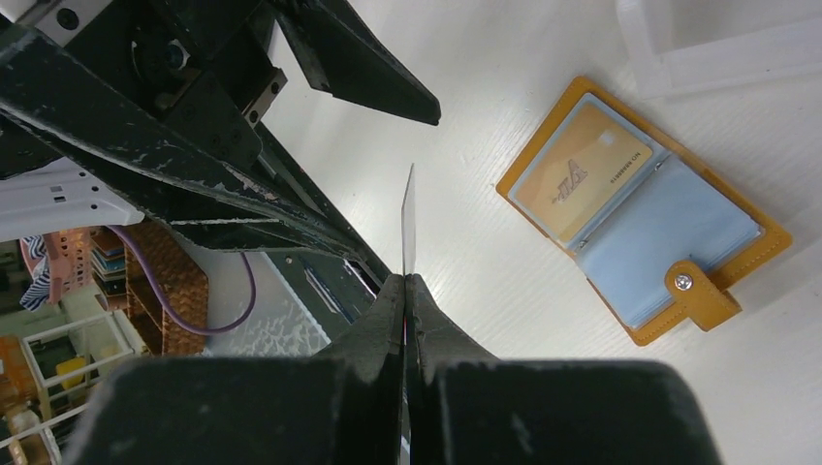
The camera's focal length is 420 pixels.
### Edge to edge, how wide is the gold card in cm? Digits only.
5.7

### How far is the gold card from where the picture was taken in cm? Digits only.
28.1

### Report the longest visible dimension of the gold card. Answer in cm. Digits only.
8.7

